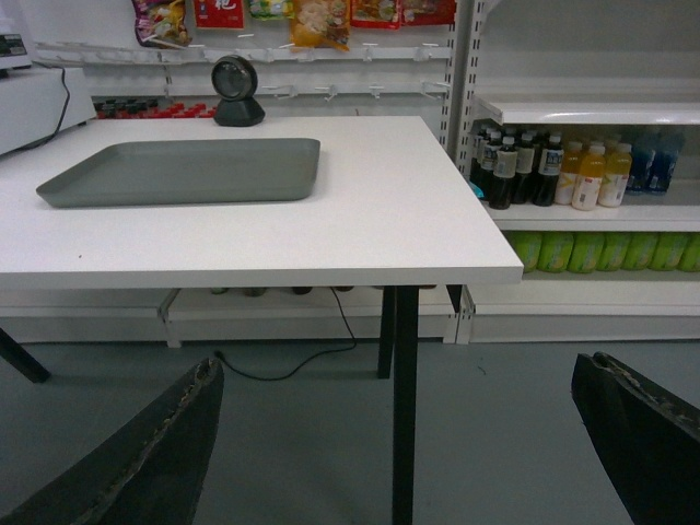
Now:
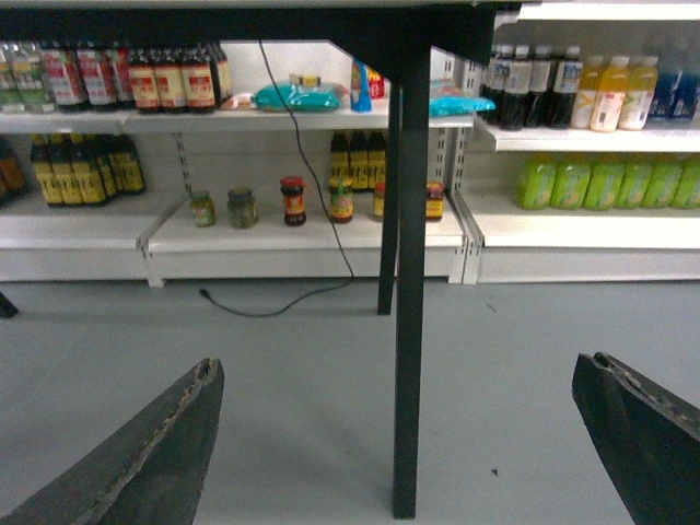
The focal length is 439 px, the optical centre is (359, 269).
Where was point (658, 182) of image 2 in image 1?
[636, 248]
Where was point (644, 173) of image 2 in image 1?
[623, 241]
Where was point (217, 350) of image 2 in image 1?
[232, 416]
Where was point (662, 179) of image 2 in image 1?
[639, 246]
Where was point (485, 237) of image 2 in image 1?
[476, 306]
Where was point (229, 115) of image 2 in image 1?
hidden
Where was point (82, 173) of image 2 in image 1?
hidden
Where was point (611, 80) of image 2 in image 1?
[590, 166]
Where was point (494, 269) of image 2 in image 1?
[485, 331]
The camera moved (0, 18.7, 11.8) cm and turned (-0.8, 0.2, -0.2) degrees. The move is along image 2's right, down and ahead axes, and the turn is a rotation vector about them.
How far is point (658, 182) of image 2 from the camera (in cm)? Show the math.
Match in image 1: (636, 248)
Lens distortion: small
Corrected for the turn = (636, 248) rotated by (0.8, -0.2, 0.2) degrees = (634, 243)
Parallax in y = 243 − 182 = 61 px
Pixels from centre = 243 − 269 = -26 px
Depth = (focal length × move down − pixels from centre × move ahead) ÷ parallax = (439 × 18.7 − (-26) × 11.8) ÷ 61 = (8209.3 − (-306.8)) ÷ 61 = 8516.1 ÷ 61 = 139.6 cm
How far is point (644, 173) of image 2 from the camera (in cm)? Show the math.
Match in image 1: (623, 241)
Lens distortion: small
Corrected for the turn = (623, 241) rotated by (0.8, -0.2, 0.2) degrees = (621, 236)
Parallax in y = 236 − 173 = 63 px
Pixels from centre = 236 − 269 = -33 px
Depth = (focal length × move down − pixels from centre × move ahead) ÷ parallax = (439 × 18.7 − (-33) × 11.8) ÷ 63 = (8209.3 − (-389.4)) ÷ 63 = 8598.7 ÷ 63 = 136.5 cm
